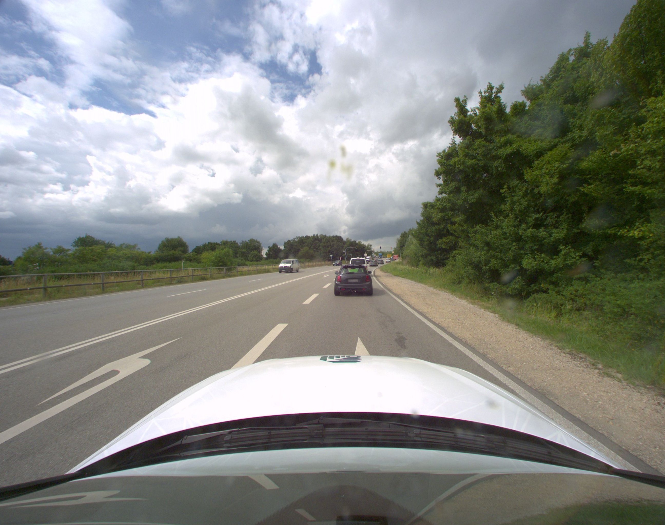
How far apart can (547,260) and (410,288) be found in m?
7.02

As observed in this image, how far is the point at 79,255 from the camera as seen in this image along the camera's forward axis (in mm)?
36916

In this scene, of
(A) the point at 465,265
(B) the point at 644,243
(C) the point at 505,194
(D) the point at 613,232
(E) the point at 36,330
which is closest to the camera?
(B) the point at 644,243

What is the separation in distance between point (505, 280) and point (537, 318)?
4.79 meters

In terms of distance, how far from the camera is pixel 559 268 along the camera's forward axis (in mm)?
7965

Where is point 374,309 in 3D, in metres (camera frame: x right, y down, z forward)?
(1.18, 1.50, 7.76)

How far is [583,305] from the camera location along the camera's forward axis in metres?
6.48

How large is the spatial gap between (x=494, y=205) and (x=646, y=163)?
5.91 metres

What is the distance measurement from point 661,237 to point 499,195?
5875 millimetres

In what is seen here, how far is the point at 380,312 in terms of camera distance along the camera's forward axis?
727 cm

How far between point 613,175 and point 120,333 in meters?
12.3

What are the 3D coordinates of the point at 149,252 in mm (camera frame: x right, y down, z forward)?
(-49379, -2299, 65453)

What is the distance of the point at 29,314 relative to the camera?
8138 millimetres

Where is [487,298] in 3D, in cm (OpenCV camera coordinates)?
(682, 166, 1130)

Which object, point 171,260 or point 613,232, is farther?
point 171,260

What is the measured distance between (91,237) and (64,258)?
1989 centimetres

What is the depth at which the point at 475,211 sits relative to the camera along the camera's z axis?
12.2m

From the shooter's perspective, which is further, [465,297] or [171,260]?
[171,260]

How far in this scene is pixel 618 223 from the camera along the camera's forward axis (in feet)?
22.3

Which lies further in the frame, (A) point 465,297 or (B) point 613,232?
(A) point 465,297

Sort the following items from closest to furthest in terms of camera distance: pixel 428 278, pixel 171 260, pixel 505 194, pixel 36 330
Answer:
pixel 36 330
pixel 505 194
pixel 428 278
pixel 171 260

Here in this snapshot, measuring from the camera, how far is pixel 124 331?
225 inches

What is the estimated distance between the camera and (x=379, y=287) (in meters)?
14.4
